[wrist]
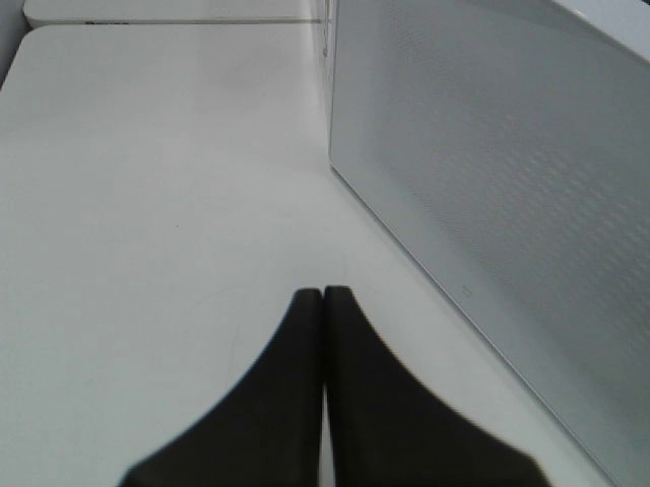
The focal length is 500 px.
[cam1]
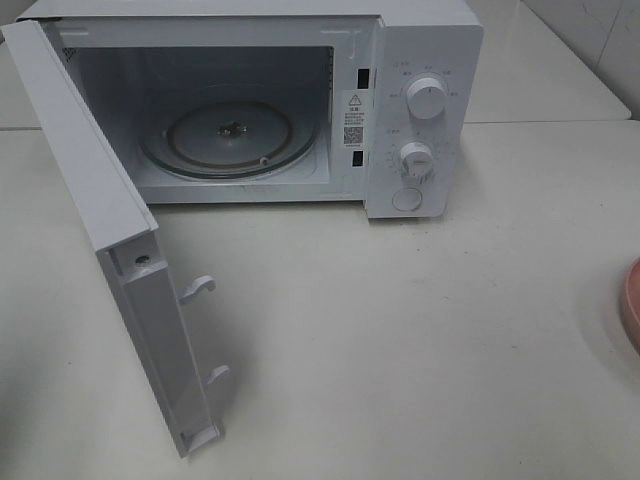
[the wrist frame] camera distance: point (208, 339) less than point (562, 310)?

No.

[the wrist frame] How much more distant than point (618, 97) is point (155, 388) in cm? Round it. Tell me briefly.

Along the optical axis, point (155, 388) is offset behind point (618, 97) by 15 centimeters.

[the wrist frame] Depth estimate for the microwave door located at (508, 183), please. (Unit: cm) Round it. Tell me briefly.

The z-distance from the camera to the microwave door located at (508, 183) is 28 centimeters.

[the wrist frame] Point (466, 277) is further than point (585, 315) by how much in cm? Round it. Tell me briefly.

Compared with point (585, 315), point (466, 277) is farther from the lens by 9 centimeters.

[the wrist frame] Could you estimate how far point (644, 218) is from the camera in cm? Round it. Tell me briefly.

The estimated depth of point (644, 218) from the camera is 22 centimeters.

